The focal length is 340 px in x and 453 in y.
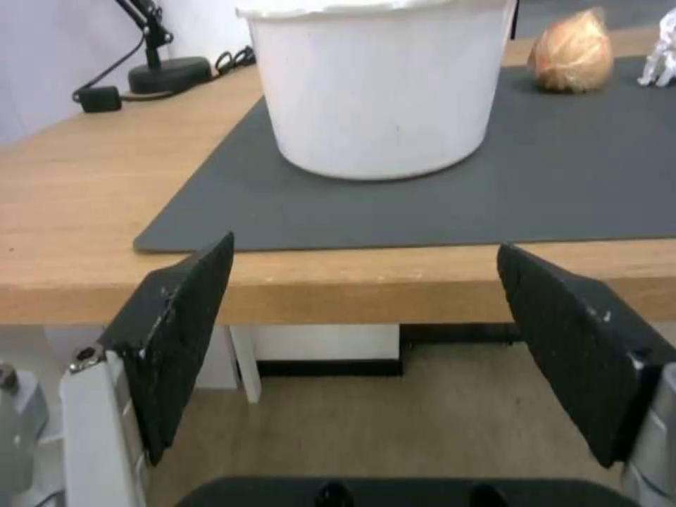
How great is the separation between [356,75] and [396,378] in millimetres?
1007

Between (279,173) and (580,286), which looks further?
(279,173)

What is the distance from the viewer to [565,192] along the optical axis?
9.26 inches

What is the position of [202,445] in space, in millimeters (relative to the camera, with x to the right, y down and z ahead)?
(-399, 424, 1017)

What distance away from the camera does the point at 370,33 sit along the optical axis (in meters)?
0.21

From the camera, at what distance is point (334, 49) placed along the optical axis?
218 millimetres

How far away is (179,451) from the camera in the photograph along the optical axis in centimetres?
101.1

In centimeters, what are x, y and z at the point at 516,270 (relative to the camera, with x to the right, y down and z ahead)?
(6.0, 0.4, 11.4)

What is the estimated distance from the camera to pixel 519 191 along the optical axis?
241mm

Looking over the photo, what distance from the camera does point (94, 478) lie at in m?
0.06

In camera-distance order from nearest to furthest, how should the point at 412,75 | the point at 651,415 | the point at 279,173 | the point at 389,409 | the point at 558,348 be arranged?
the point at 651,415
the point at 558,348
the point at 412,75
the point at 279,173
the point at 389,409

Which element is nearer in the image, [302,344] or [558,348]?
[558,348]

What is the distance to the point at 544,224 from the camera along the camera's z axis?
209 millimetres

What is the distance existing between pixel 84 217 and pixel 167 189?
0.209 feet

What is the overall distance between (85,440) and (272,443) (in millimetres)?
1029

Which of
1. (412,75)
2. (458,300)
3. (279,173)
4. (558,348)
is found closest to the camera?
(558,348)

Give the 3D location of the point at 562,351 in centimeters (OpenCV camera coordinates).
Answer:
(6.2, 2.0, 9.4)

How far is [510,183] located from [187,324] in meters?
0.24

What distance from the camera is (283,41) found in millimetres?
228

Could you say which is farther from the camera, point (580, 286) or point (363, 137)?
point (363, 137)

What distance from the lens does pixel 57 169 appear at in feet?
1.18

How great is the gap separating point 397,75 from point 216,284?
0.542 feet

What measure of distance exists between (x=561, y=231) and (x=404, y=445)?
872 millimetres
